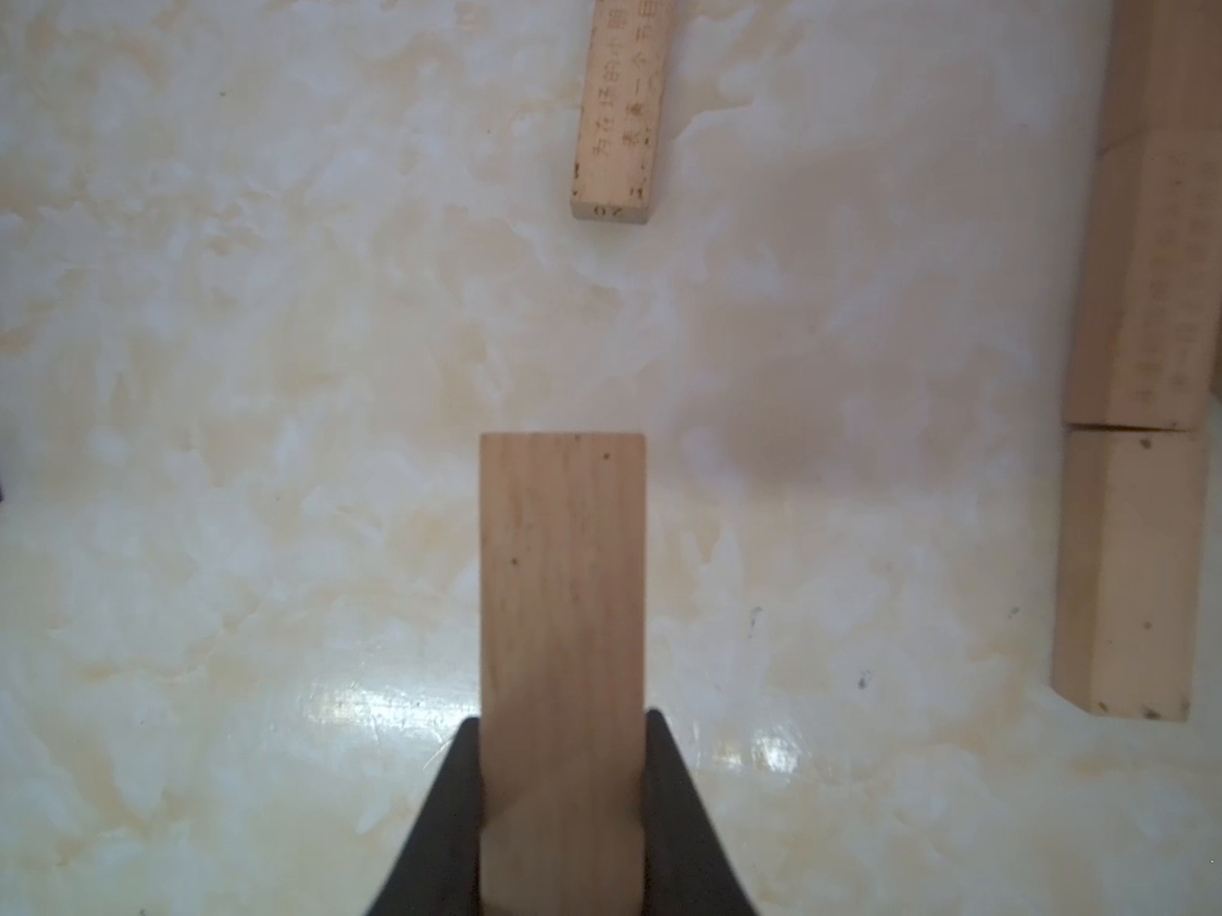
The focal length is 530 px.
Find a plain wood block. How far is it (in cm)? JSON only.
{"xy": [1134, 475], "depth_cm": 14.7}
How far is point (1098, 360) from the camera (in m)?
0.151
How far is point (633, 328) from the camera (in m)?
0.178
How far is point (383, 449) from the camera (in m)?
0.191
